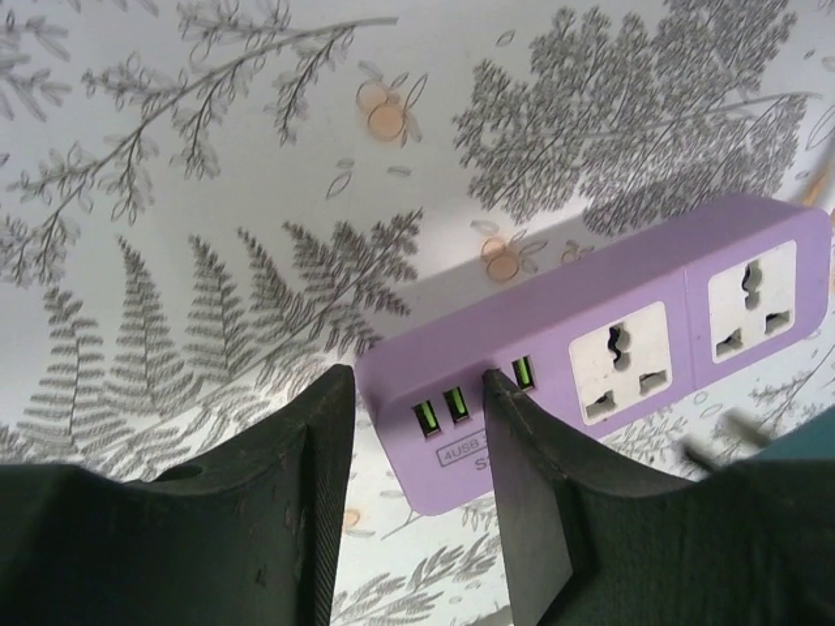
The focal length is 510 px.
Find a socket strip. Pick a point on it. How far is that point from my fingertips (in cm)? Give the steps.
Where the fingertips would meet: at (416, 378), depth ≈ 14.9 cm
Socket strip: at (552, 331), depth ≈ 14.7 cm
Ahead = object depth - fingertip depth = 14.7 - 14.9 = -0.2 cm
Right of the fingertips ≈ 3.9 cm
Down from the fingertips ≈ -1.4 cm
Distance = sqrt(ahead^2 + right^2 + down^2) = sqrt((-0.2)^2 + 3.9^2 + (-1.4)^2) = 4.1 cm
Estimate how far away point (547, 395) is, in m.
0.154
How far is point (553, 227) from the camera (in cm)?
17.0
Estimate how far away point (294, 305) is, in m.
0.155
